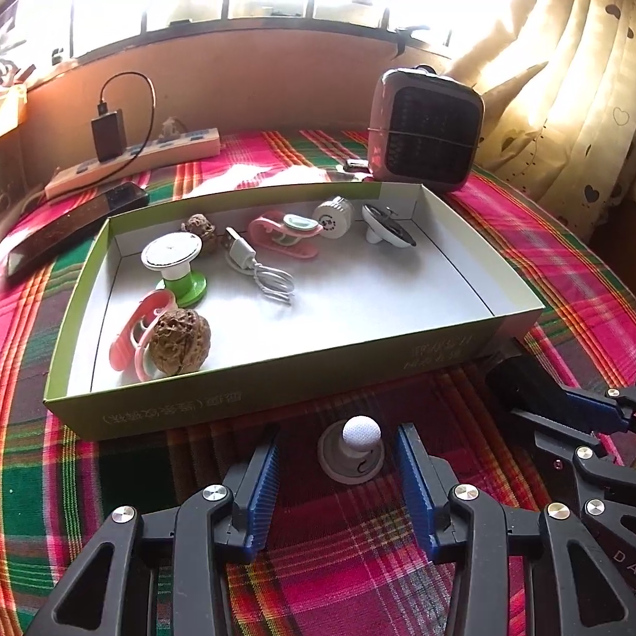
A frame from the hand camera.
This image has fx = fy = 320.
<question>Locate a dark-topped disc with one point. Return JSON.</question>
<answer>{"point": [388, 231]}</answer>
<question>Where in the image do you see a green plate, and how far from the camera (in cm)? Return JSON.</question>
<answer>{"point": null, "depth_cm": null}</answer>
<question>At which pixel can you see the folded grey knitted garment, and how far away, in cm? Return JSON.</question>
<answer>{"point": null, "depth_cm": null}</answer>
<question>Give the pixel coordinates of a small heater. Return JSON.</question>
<answer>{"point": [424, 136]}</answer>
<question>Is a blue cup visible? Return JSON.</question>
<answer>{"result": false}</answer>
<question>Give a pixel on a pink clip, and its distance along the optical axis in cm. Return JSON.</question>
<answer>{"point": [129, 335], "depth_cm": 13}</answer>
<question>I want to know how far the white-topped green spool is from the camera. Give it in cm. A rough figure will do. Return JSON.</question>
<answer>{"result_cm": 15}</answer>
